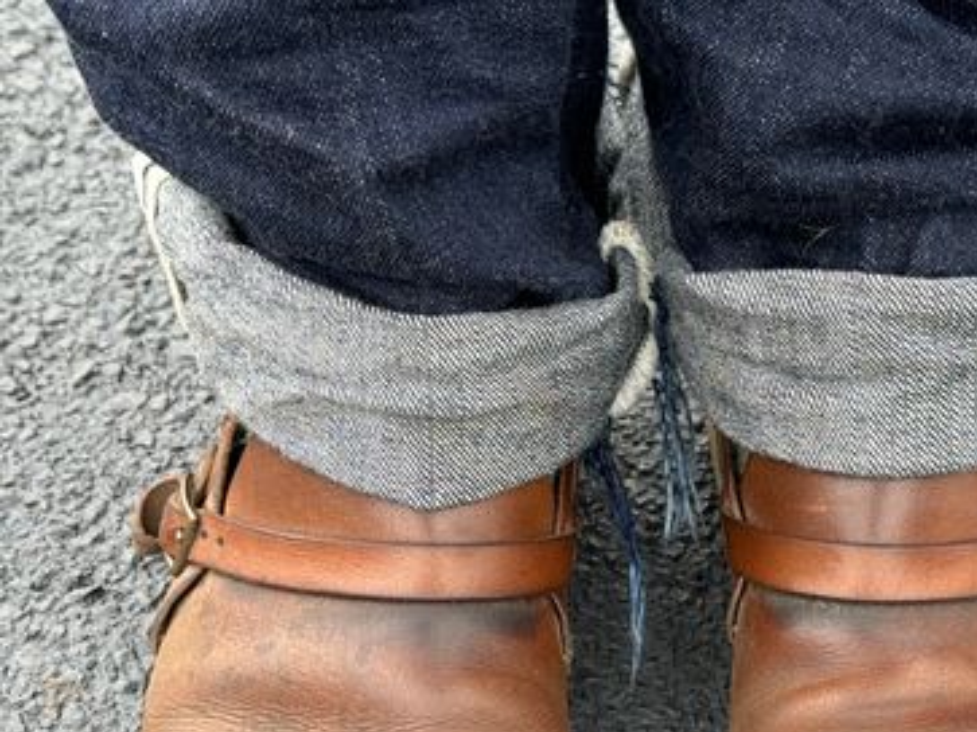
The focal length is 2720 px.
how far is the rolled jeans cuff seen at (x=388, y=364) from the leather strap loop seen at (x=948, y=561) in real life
13.4 cm

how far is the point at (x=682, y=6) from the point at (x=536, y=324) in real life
7.6 cm

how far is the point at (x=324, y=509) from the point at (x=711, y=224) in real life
10.8 cm

